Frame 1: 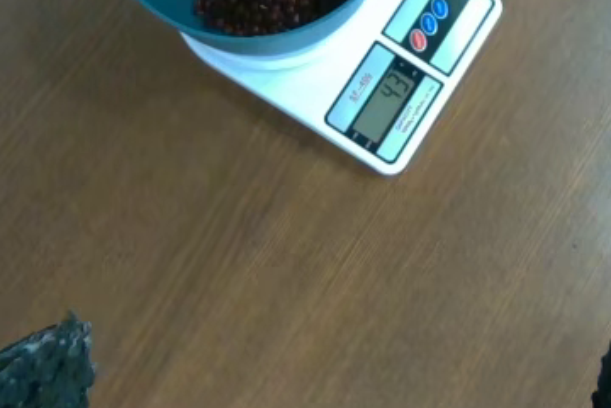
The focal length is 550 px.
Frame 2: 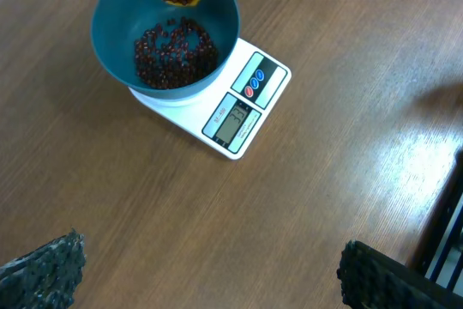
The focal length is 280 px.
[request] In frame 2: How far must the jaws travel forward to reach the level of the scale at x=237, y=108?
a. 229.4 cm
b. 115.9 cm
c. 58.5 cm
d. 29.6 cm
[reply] d. 29.6 cm
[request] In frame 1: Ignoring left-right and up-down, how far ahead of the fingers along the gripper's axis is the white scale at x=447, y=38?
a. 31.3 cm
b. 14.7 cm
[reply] a. 31.3 cm
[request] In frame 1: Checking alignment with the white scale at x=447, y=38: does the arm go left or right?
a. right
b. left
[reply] a. right
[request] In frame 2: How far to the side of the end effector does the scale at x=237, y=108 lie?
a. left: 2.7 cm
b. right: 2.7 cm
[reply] b. right: 2.7 cm
